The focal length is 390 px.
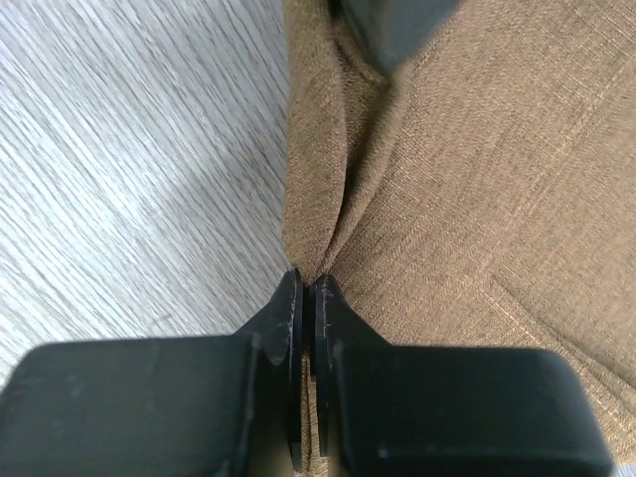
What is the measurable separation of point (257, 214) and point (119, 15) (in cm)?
7.6

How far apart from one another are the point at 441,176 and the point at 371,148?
0.033 m

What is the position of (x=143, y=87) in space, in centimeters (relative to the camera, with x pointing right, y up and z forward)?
(-5.7, 4.9, 12.6)

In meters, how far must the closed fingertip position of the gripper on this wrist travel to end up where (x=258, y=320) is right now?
0.054

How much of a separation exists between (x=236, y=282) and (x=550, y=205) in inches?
5.32

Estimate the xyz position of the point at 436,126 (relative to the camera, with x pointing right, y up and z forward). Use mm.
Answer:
(44, 42, 145)

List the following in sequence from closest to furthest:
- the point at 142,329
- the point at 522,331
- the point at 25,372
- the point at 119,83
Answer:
the point at 25,372 → the point at 119,83 → the point at 142,329 → the point at 522,331

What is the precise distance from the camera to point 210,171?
0.136 metres

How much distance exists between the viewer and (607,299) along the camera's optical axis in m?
0.185

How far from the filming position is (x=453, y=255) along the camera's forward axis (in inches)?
6.30

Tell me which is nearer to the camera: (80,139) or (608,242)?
(80,139)

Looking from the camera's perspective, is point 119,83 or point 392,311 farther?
point 392,311

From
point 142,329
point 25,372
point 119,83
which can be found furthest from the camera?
point 142,329

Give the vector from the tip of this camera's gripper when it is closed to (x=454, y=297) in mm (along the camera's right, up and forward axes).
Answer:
(60, -7, 16)

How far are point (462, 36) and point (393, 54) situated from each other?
5.7 cm

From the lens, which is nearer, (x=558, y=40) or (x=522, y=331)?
(x=558, y=40)

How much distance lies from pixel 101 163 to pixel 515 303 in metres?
0.175

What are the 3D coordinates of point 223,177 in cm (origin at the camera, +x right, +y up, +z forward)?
(-3.4, 2.1, 13.8)

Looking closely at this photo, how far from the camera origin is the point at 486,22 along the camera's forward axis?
0.140m

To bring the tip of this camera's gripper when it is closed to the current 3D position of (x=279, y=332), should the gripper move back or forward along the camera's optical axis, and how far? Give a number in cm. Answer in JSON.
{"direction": "back", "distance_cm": 6.1}

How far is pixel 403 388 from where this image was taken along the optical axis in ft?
0.106

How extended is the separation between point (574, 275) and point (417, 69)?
0.120m

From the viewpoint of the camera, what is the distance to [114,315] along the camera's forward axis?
142 mm

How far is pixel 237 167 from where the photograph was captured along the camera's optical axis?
0.452ft

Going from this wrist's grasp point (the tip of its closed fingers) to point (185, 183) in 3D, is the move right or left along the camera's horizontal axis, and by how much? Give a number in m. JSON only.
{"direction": "left", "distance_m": 0.044}

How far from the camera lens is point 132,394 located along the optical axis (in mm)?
32

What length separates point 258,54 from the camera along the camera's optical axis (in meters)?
0.130
